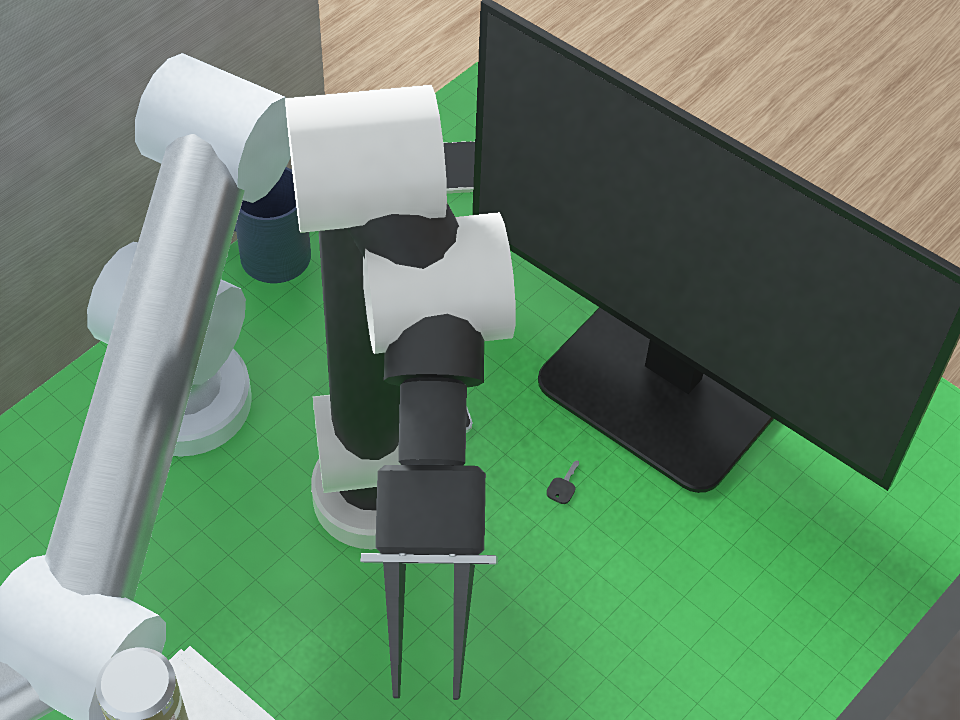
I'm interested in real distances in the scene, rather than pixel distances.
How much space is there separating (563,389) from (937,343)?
0.43 m

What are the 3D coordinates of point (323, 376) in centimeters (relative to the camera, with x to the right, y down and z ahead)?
(-16.1, 1.7, 166.3)

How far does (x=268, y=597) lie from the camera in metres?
1.51

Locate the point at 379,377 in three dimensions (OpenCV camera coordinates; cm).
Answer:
(-8.1, 1.4, 130.3)

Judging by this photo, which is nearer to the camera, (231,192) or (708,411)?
(231,192)

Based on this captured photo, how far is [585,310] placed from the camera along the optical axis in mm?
1722

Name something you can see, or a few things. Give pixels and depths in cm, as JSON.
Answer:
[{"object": "mug", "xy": [274, 237], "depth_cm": 166.9}, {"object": "key", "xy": [562, 487], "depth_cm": 159.0}]

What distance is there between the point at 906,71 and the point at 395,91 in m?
2.24

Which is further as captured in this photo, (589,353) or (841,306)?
(589,353)

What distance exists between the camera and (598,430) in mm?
1630

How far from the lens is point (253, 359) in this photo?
1672mm

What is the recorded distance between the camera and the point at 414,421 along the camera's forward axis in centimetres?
109.5

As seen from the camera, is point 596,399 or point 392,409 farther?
point 596,399

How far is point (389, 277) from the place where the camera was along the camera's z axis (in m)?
1.08

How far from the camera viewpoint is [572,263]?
161.5 cm

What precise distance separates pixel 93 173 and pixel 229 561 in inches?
26.01

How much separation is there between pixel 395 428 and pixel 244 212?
14.20 inches

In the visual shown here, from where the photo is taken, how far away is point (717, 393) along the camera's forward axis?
65.06 inches
